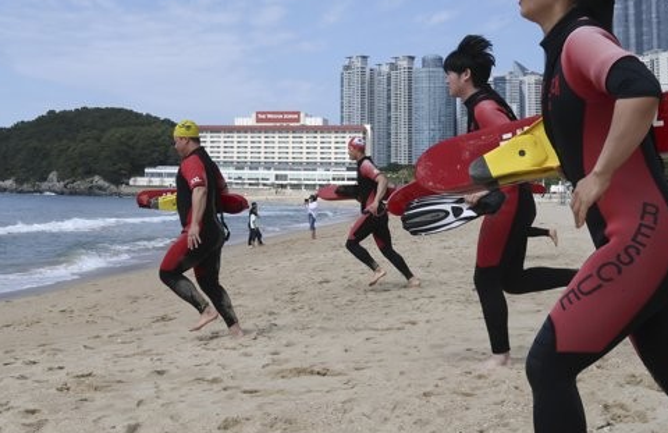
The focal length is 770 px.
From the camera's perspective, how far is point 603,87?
244cm

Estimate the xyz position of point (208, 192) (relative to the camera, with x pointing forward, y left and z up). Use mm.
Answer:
(6886, 1154, 220)

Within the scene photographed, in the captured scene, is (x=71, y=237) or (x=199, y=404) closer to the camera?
(x=199, y=404)

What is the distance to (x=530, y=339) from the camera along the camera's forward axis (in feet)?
21.3

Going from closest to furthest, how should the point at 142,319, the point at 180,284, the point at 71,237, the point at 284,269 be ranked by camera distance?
1. the point at 180,284
2. the point at 142,319
3. the point at 284,269
4. the point at 71,237

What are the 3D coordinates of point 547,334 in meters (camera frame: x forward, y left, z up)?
(2.61, -0.67, -0.37)

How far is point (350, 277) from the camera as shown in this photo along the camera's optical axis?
12.2 meters

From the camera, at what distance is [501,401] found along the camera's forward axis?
4.41m

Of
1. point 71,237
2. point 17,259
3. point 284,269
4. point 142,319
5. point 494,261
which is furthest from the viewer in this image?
point 71,237

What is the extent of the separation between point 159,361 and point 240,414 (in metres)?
1.91

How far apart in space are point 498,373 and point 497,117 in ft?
5.25

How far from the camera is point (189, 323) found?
332 inches

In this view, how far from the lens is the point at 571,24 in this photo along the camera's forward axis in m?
2.70

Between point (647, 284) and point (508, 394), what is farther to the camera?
point (508, 394)

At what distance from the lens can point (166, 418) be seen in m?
4.25

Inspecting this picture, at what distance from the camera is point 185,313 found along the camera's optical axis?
9432 millimetres

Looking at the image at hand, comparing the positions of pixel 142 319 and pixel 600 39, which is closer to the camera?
pixel 600 39

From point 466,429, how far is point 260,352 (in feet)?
8.39

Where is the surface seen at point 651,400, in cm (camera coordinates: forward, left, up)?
(440, -165, -94)

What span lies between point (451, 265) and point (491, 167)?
410 inches

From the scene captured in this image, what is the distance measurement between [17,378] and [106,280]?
33.9ft

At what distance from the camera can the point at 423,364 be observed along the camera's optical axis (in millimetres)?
5467

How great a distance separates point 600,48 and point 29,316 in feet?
30.2
